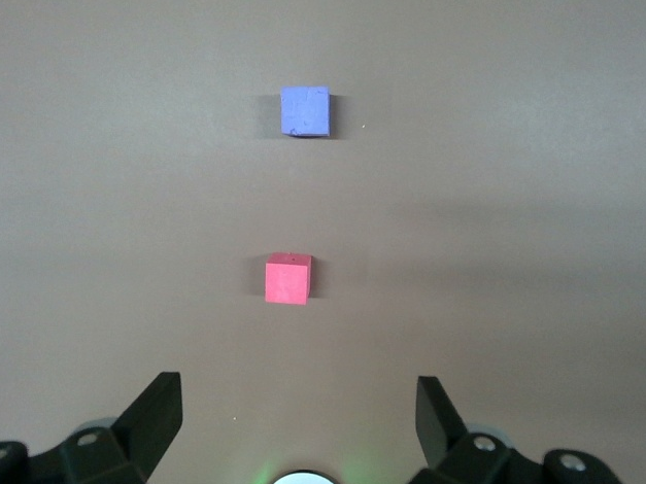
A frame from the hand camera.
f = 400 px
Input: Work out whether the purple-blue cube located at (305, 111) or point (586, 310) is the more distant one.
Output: point (586, 310)
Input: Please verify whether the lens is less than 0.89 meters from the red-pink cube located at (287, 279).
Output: yes
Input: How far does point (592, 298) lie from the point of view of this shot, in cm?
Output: Maybe 61.1 centimeters.
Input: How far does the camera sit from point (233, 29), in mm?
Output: Depth: 559 millimeters.
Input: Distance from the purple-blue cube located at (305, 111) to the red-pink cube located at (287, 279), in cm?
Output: Roughly 23.0 centimeters.
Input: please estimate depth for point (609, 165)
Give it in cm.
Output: It's 56.9 centimeters away.
